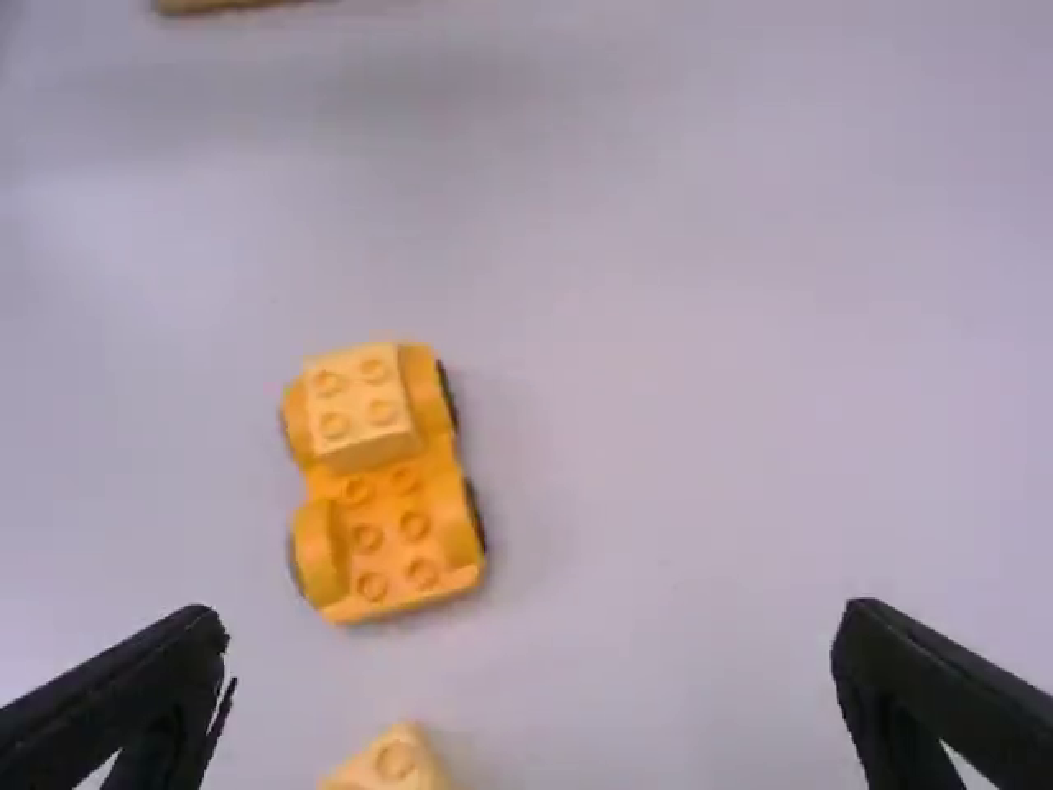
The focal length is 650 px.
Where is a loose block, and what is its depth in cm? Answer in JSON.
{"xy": [394, 761], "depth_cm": 17.8}
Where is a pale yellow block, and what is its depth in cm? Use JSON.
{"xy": [364, 402], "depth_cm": 20.9}
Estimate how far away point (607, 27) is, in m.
0.37
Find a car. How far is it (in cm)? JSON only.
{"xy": [394, 527], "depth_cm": 20.7}
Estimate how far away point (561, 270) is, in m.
0.28
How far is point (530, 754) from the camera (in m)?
0.19
